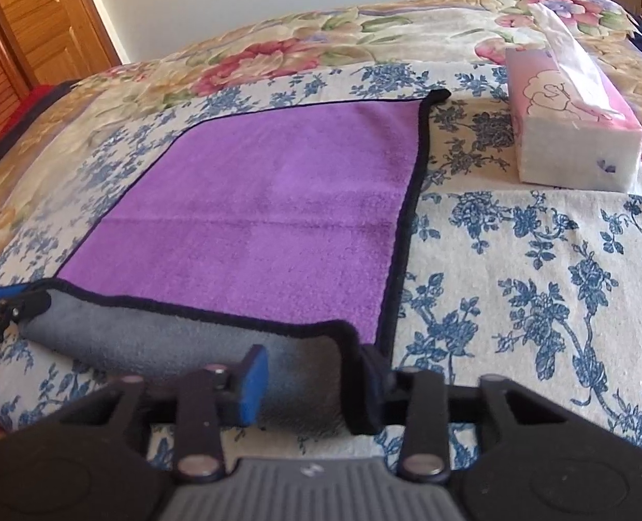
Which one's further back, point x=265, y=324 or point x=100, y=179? Point x=100, y=179, by depth.
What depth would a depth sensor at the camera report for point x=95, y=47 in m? Somewhere near 1.493 metres.
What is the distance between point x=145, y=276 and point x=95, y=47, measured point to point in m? About 1.951 metres.
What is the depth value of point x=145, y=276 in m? I'd say 0.258 metres.
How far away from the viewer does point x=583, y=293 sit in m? Estimated at 0.172 metres.
